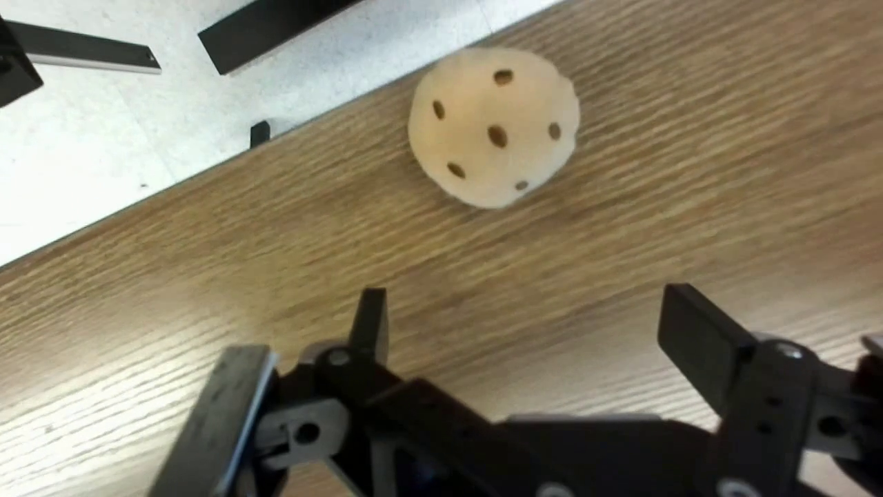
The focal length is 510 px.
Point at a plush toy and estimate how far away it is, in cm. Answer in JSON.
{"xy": [494, 109], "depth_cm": 16.3}
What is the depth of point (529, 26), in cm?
18.1
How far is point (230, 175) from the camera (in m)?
0.204
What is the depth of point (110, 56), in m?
0.278
